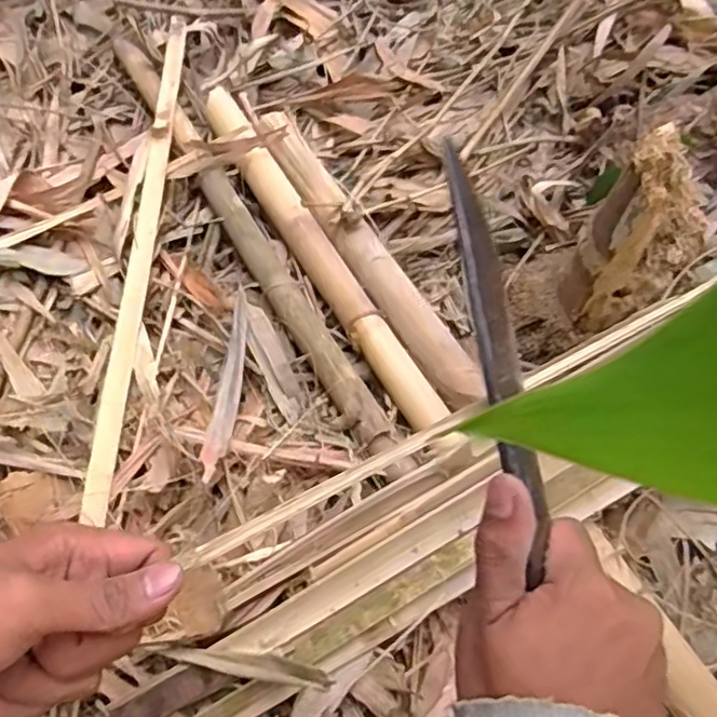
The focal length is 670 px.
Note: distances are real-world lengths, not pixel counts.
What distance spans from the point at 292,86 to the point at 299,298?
391mm

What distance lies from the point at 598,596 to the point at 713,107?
0.838 m

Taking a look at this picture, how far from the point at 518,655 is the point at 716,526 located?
46.5 centimetres

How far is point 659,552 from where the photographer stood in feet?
2.110

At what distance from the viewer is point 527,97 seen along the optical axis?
100.2 centimetres

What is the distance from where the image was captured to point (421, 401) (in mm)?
696

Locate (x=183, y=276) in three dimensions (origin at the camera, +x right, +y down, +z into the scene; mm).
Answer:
(-204, -94, 772)

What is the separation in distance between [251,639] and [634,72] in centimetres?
90.9

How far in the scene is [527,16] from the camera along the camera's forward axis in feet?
3.565

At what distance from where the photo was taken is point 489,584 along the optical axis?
267 millimetres

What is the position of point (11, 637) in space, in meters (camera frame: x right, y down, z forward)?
(-0.125, 0.100, 0.230)

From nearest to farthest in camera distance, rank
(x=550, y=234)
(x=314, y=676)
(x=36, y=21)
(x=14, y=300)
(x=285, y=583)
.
(x=314, y=676), (x=285, y=583), (x=14, y=300), (x=550, y=234), (x=36, y=21)

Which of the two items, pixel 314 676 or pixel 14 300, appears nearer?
pixel 314 676

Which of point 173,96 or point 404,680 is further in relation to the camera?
point 173,96

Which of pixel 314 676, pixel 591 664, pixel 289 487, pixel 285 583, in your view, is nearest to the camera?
pixel 591 664

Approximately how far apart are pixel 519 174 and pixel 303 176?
0.306 metres

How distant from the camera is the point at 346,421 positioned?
2.240ft

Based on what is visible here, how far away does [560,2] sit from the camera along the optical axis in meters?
1.106

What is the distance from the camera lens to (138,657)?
1.903ft

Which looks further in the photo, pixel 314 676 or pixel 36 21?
pixel 36 21

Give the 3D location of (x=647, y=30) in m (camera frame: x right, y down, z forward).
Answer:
(0.439, -0.499, 1.075)

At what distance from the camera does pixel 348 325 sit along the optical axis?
74.0 centimetres

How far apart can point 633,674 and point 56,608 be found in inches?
8.61
